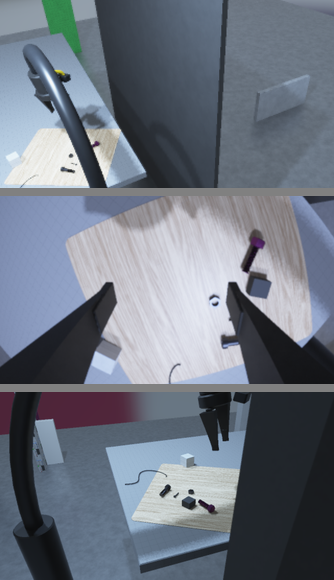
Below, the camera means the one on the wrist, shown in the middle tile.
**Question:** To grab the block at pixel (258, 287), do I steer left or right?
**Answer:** right

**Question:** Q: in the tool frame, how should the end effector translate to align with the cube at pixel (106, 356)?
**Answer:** 114 mm left / 171 mm down

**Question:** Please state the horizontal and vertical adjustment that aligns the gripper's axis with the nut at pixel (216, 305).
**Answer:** 58 mm right / 97 mm down

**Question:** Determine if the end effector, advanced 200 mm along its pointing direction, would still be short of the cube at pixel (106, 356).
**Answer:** no

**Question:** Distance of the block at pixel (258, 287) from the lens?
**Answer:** ~255 mm

